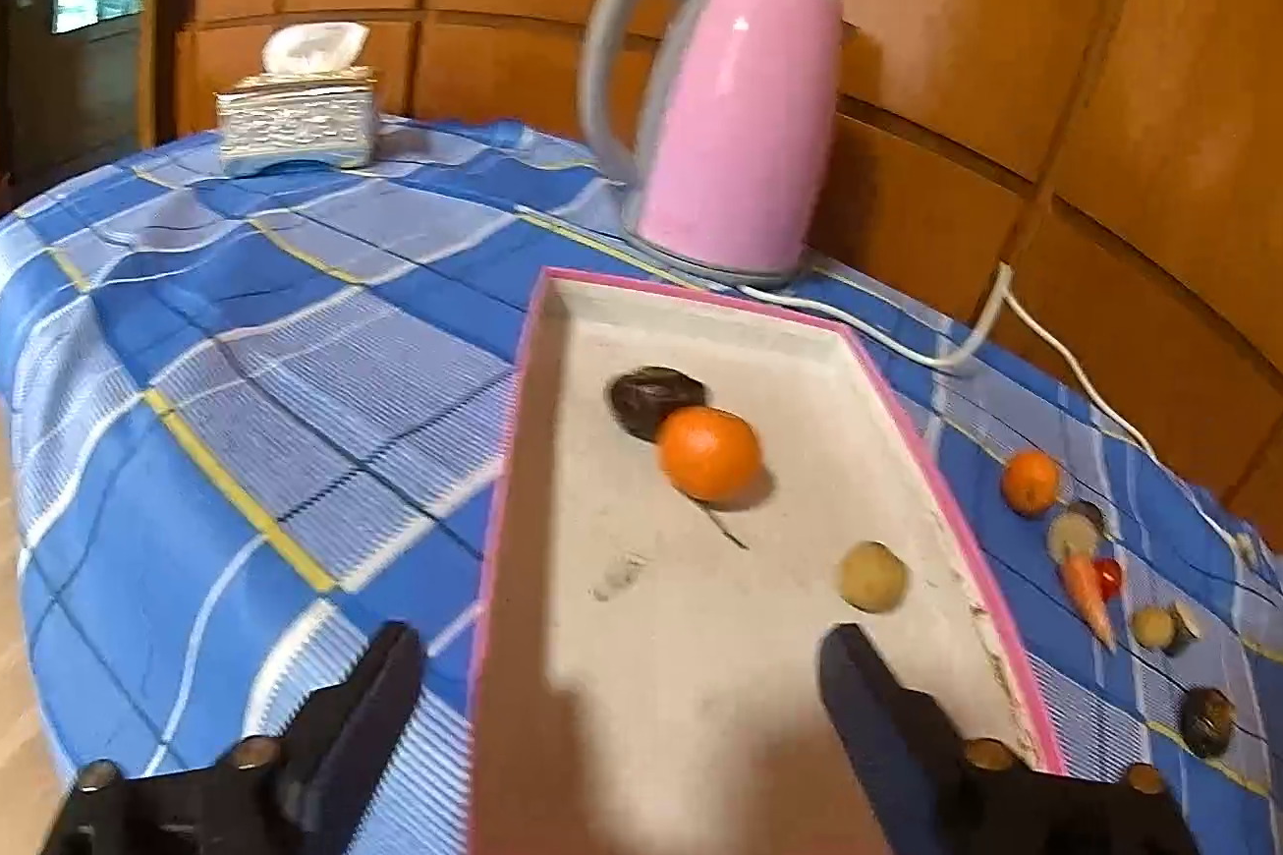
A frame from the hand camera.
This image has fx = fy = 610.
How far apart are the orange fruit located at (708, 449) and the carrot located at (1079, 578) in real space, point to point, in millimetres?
Just about 227 mm.

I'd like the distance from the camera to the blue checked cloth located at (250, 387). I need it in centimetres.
Approximately 24.3 cm.

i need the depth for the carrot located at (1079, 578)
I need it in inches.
Maybe 9.9 in.

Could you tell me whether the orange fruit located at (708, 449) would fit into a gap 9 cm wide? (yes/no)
Yes.

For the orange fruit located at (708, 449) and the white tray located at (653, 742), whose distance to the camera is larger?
Looks like the orange fruit.

